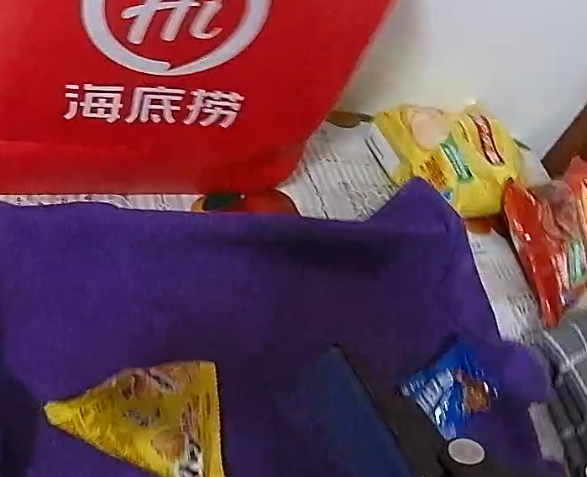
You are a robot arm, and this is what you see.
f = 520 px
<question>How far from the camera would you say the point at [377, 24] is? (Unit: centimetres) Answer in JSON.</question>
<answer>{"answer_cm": 26.0}</answer>
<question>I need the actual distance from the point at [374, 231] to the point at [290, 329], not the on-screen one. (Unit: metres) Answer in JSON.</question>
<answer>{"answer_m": 0.090}</answer>
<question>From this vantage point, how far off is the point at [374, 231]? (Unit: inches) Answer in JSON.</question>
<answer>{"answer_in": 13.7}</answer>
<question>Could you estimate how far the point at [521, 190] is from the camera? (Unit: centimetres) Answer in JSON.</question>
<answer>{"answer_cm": 42.7}</answer>
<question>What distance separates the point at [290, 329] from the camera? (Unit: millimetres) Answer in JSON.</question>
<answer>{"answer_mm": 310}</answer>
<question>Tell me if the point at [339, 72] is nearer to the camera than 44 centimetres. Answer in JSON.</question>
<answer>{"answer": true}</answer>
